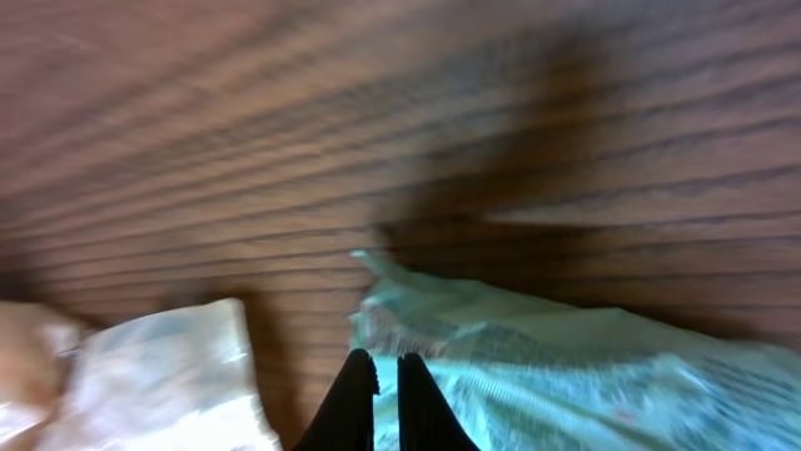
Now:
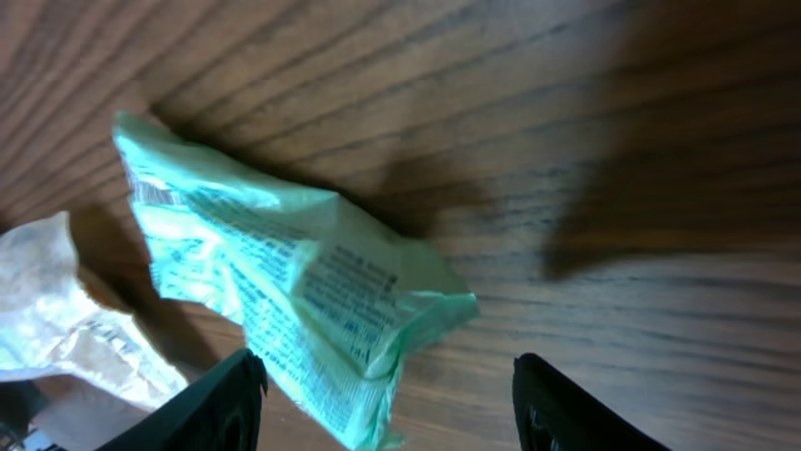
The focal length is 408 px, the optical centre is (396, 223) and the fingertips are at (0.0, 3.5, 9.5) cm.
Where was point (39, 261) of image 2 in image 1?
[194, 365]
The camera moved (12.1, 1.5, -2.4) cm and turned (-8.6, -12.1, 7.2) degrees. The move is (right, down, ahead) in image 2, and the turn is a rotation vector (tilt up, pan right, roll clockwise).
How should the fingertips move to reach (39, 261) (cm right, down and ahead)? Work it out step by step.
In image 1: (194, 365)
Lens distortion: small
With the camera's turn undone = (194, 365) rotated by (8.6, 12.1, -7.2) degrees = (311, 308)
Disparity in x = 311 − 39 = 272 px
Pixels from centre = 311 − 396 = -85 px
Depth = (focal length × move right − pixels from centre × move ahead) / disparity = (408 × 12.1 − (-85) × (-2.4)) / 272 = (4936.8 − 204) / 272 = 4732.8 / 272 = 17.4 cm
Right of the camera ≈ -15.5 cm
Down from the camera ≈ 1.6 cm
From the fingertips = (right, down, depth) − fingertips = (-15.5, 1.6, 17.4) − (0.0, 3.5, 9.5) = (-15.5, -1.9, 7.9) cm
Between the fingers? no
